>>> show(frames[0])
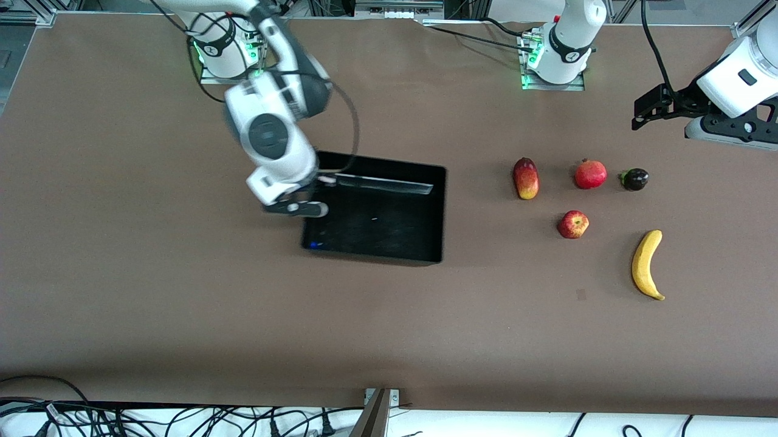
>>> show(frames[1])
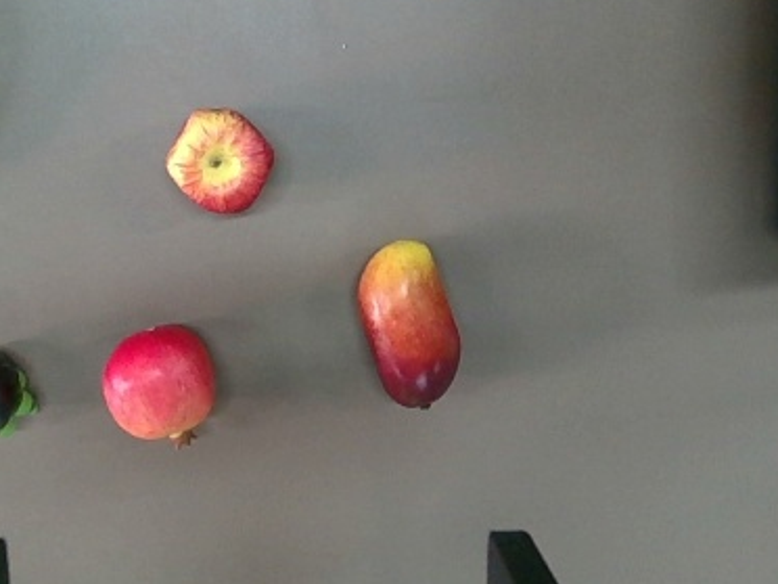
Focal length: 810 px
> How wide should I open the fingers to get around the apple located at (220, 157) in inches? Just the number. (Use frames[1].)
2.5
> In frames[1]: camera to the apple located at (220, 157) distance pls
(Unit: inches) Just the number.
20.4
